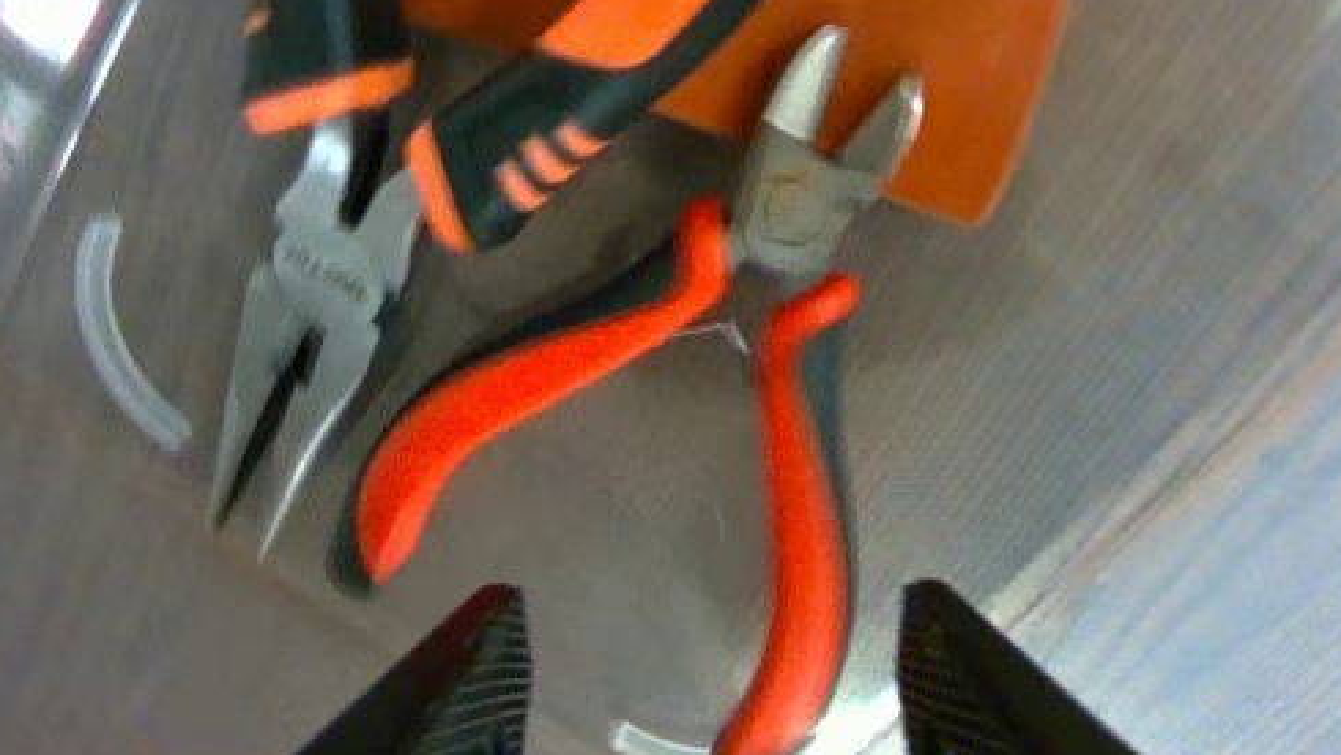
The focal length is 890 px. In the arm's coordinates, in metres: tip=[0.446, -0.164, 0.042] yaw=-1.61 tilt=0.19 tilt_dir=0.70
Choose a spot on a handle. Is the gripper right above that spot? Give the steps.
Handle: at (502, 149)
Going straight down, the gripper lands at: (750, 444)
Error right in the image ≈ -0.025 m
Error up in the image ≈ 0.048 m
Image right, in the arm's axes = (cos(yaw), sin(yaw)) = (cos(-1.61), sin(-1.61)) = (-0.039, -0.999)
Image up, in the arm's axes = (-sin(yaw), cos(yaw)) = (0.999, -0.039)
Move = error right × image right + error up × image up = -0.025 × (-0.039, -0.999) + 0.048 × (0.999, -0.039) = (0.049, 0.023) m
Goal = tip + move = (0.446, -0.164) + (0.049, 0.023) = (0.495, -0.141) m
Distance to move = √(0.049² + 0.023²) = 0.054 m
Lined up (within 0.02 m)? 0.054 ≥ 0.02, so no
